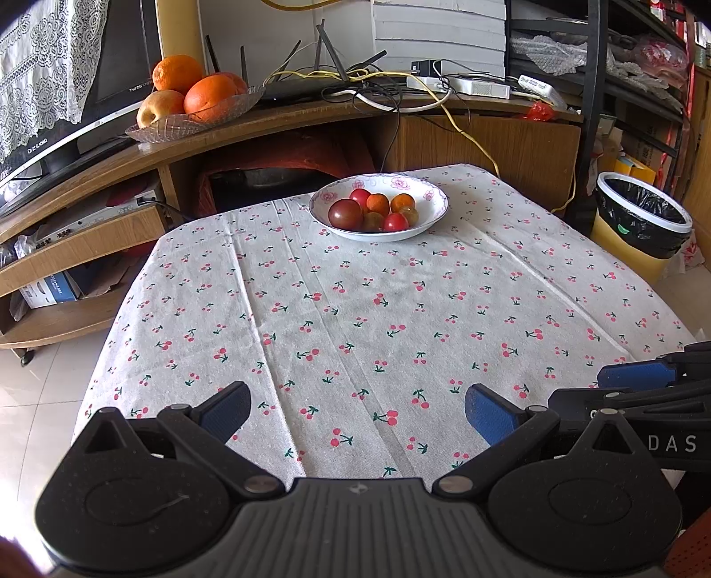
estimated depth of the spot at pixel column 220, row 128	41.6 cm.
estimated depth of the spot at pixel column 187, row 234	44.4 cm.
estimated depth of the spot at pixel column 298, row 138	57.9 cm.
